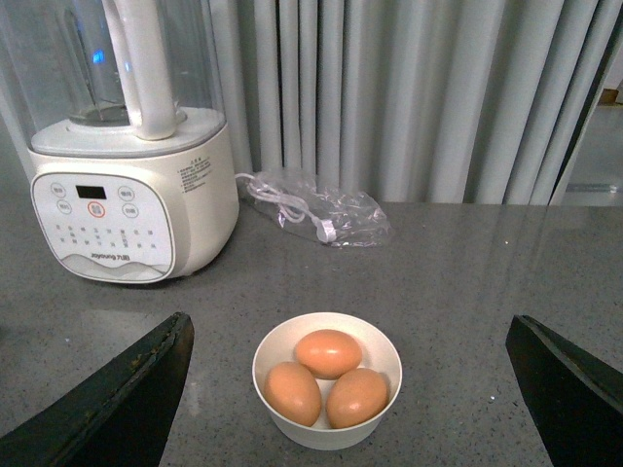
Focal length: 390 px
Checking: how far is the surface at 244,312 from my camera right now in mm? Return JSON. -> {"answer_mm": 429}
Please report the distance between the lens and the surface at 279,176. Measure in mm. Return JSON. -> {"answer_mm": 627}
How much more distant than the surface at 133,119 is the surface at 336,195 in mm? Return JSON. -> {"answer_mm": 185}
